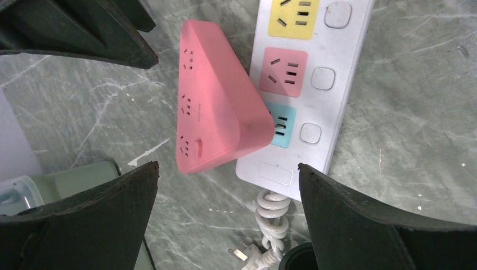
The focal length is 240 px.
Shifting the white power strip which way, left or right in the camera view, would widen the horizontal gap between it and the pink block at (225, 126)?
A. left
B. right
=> B.
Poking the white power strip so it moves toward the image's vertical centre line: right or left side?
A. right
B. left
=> A.
